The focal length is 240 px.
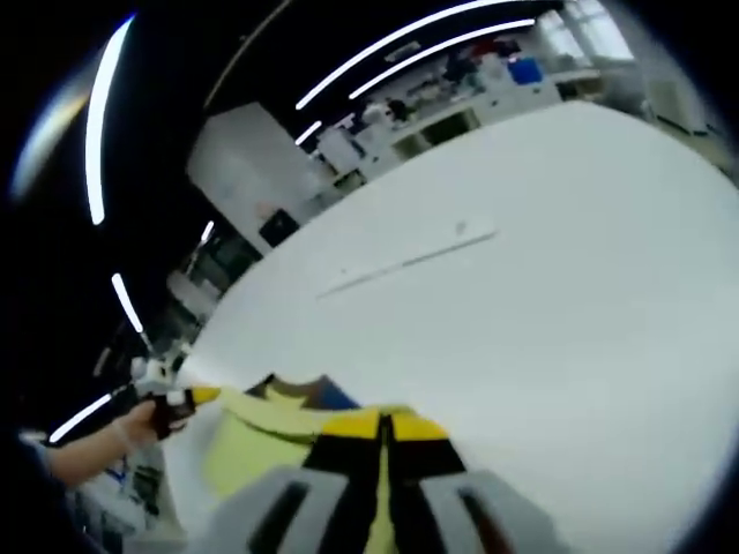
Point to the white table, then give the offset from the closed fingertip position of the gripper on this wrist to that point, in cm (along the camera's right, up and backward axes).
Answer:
[579,289], offset (13.8, 6.3, -1.0)

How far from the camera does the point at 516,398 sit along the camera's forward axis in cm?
12.4

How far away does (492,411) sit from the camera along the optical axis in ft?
0.424

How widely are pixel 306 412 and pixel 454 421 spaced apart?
13.4 centimetres

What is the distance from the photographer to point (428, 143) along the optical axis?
2.575 m

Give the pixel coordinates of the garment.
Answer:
[248,444]

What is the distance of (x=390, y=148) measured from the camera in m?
1.839

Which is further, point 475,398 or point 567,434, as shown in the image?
point 475,398

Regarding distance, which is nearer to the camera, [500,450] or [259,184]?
[500,450]

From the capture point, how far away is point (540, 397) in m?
0.114

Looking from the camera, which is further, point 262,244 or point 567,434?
point 262,244

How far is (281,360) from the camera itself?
1.114ft

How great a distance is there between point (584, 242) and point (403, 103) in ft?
20.459

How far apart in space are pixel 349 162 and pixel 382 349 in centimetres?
230.8

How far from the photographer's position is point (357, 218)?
607 mm

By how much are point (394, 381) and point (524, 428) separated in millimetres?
113

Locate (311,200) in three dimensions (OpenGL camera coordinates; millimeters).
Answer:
(-836, 1199, -2661)

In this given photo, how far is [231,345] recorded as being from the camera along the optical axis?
58.7 cm

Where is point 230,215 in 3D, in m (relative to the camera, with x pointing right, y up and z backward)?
(-1.970, 1.110, -2.597)
